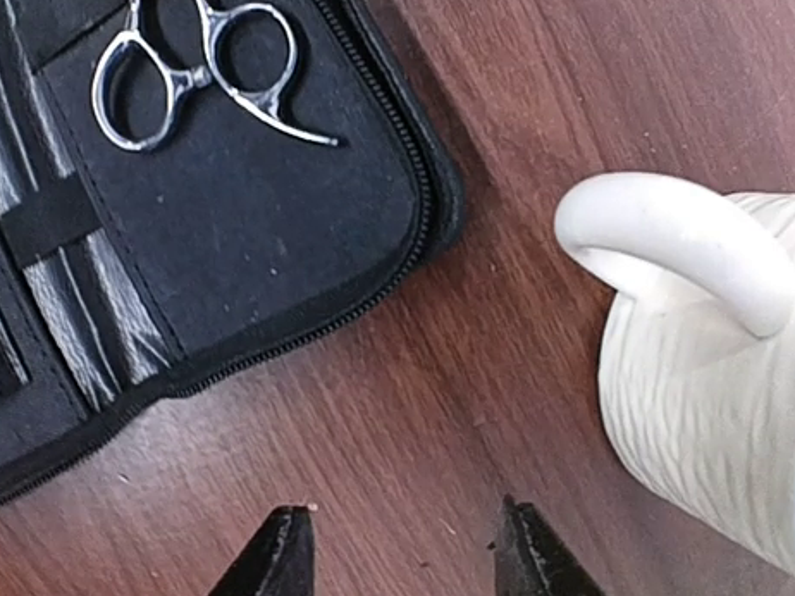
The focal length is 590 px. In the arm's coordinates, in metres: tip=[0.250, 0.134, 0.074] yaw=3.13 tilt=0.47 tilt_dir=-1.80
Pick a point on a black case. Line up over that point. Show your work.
Black case: at (45, 283)
Going straight down, the gripper lands at: (378, 425)
Offset right in the picture ≈ -0.091 m
Offset up in the picture ≈ 0.042 m
Picture right, in the arm's axes = (cos(yaw), sin(yaw)) = (cos(3.13), sin(3.13)) = (-1.000, 0.012)
Picture up, in the arm's axes = (-sin(yaw), cos(yaw)) = (-0.012, -1.000)
Move = offset right × picture right + offset up × picture up = -0.091 × (-1.000, 0.012) + 0.042 × (-0.012, -1.000) = (0.090, -0.043) m
New position = tip + move = (0.250, 0.134) + (0.090, -0.043) = (0.340, 0.091) m
Distance to move = √(0.090² + (-0.043)²) = 0.100 m
Already lined up (within 0.02 m)? 0.100 ≥ 0.02, so no
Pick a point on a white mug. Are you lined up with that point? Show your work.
White mug: at (768, 374)
Going straight down, the gripper lands at: (378, 425)
Offset right in the picture ≈ 0.070 m
Offset up in the picture ≈ 0.024 m
Picture right, in the arm's axes = (cos(yaw), sin(yaw)) = (cos(3.13), sin(3.13)) = (-1.000, 0.012)
Picture up, in the arm's axes = (-sin(yaw), cos(yaw)) = (-0.012, -1.000)
Move = offset right × picture right + offset up × picture up = 0.070 × (-1.000, 0.012) + 0.024 × (-0.012, -1.000) = (-0.070, -0.023) m
New position = tip + move = (0.250, 0.134) + (-0.070, -0.023) = (0.180, 0.111) m
Distance to move = √((-0.070)² + (-0.023)²) = 0.074 m
Lined up (within 0.02 m)? 0.074 ≥ 0.02, so no
